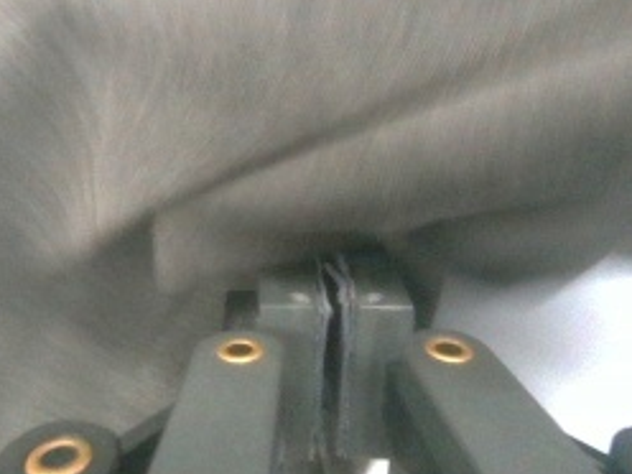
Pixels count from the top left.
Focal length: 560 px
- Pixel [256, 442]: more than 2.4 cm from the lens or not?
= yes
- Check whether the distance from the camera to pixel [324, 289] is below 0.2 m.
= yes
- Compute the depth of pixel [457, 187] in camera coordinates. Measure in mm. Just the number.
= 85
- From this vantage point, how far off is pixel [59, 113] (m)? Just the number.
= 0.090
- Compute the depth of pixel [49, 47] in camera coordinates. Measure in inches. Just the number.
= 3.4
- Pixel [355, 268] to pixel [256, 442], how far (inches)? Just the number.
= 1.5
